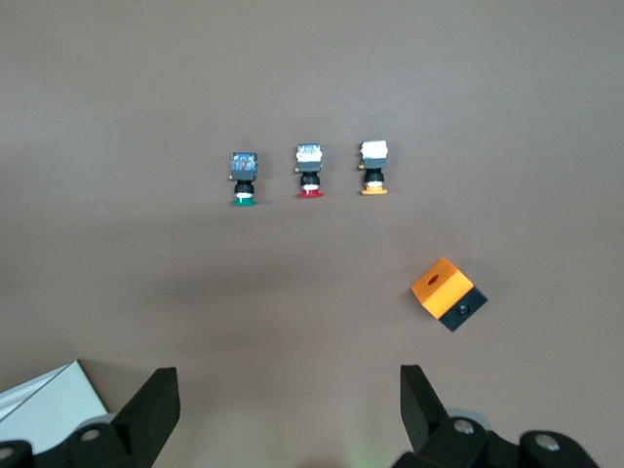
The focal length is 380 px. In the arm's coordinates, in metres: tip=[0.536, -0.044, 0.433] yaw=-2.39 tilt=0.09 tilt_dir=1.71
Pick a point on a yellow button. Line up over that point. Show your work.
Yellow button: at (371, 169)
Where the gripper would land: (319, 219)
Error right in the image ≈ 0.079 m
Error up in the image ≈ 0.078 m
Image right, in the arm's axes = (cos(yaw), sin(yaw)) = (cos(-2.39), sin(-2.39)) = (-0.731, -0.683)
Image up, in the arm's axes = (-sin(yaw), cos(yaw)) = (0.683, -0.731)
Move = error right × image right + error up × image up = 0.079 × (-0.731, -0.683) + 0.078 × (0.683, -0.731) = (-0.004, -0.111) m
Goal = tip + move = (0.536, -0.044) + (-0.004, -0.111) = (0.532, -0.155) m
Length of the move = √((-0.004)² + (-0.111)²) = 0.111 m
Lined up before moving (within 0.02 m)? 0.111 ≥ 0.02, so no
